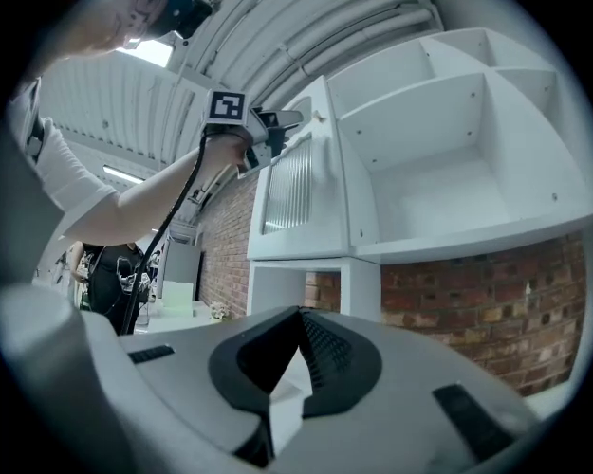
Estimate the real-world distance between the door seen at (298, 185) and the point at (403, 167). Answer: about 14.3 inches
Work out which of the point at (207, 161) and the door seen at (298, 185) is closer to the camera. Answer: the point at (207, 161)
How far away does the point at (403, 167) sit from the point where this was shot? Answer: about 14.6 inches
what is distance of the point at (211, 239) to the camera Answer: about 75.2 inches
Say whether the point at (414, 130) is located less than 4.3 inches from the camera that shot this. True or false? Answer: false
